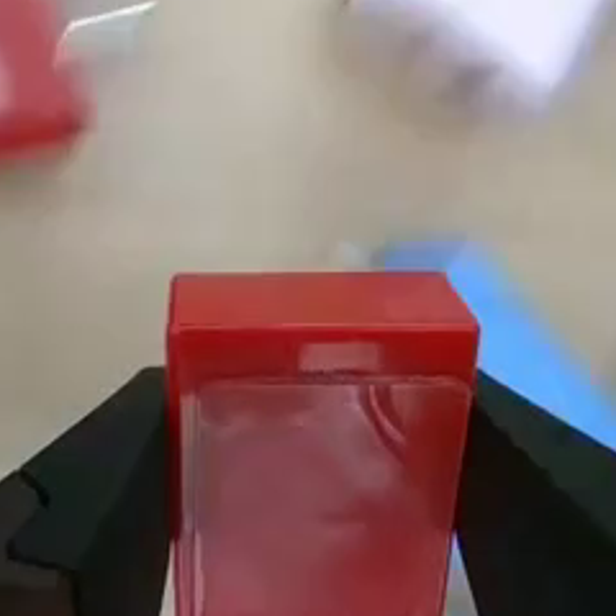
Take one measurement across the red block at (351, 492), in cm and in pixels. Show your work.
Real size ≈ 2.9 cm
Edges: (180, 492), (455, 492)
Apparent size = 455 - 180 = 275 px
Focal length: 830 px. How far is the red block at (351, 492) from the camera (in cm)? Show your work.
Depth = focal length × real size / apparent size = 830 × 2.9 / 275 = 8.8 cm
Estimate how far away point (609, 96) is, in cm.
19.4
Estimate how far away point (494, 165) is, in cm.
18.6
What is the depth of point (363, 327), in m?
0.082
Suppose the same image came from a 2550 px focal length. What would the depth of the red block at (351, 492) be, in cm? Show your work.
Depth = focal length × real size / apparent size = 2550 × 2.9 / 275 = 26.9 cm
